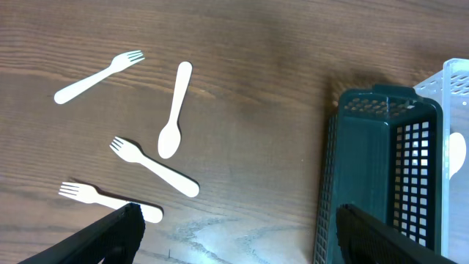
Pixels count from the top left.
Prompt: my fingertips and the fork located at (129, 58): how far apart?
Response: roughly 0.386 meters

Prompt: Measure the sideways offset of the white spoon located at (170, 135) from the jaws.
Response: left: 0.104 meters

Prompt: What's the forward offset of the white spoon located at (170, 135) from the fingertips along the tool axis?
Response: roughly 0.267 meters

